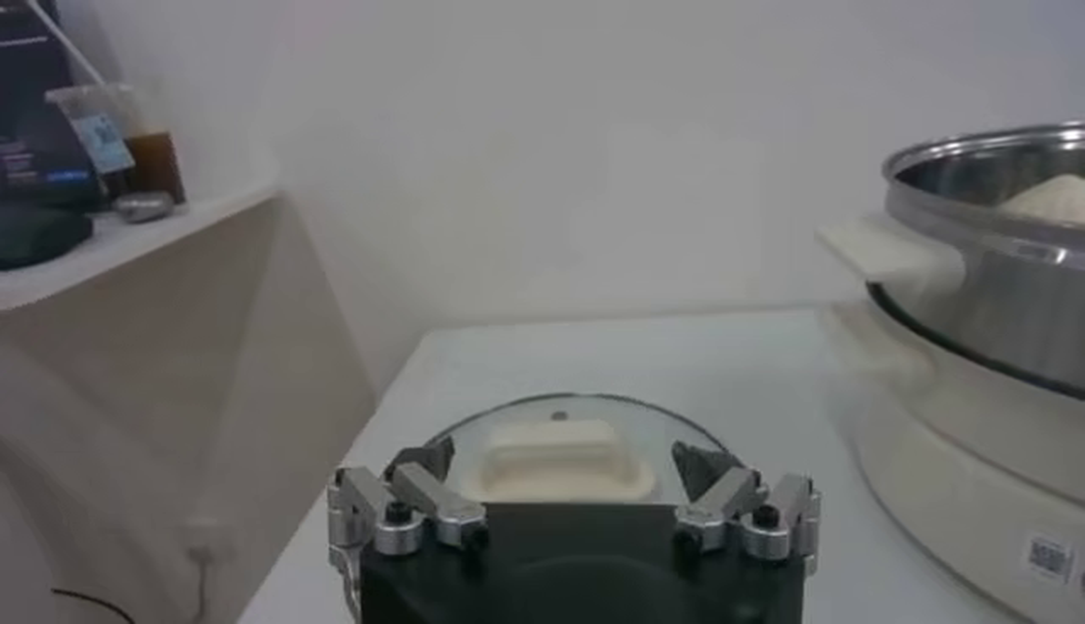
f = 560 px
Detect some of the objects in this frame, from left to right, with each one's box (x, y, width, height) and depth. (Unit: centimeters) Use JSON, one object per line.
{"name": "white wall shelf", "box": [0, 178, 278, 134], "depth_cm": 48.5}
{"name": "white power outlet", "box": [181, 517, 56, 48], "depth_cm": 96.6}
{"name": "glass pot lid", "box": [427, 393, 312, 112], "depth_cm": 39.6}
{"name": "white electric cooker", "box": [821, 122, 264, 502], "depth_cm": 26.6}
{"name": "glass pot lid", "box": [883, 122, 202, 148], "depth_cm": 38.7}

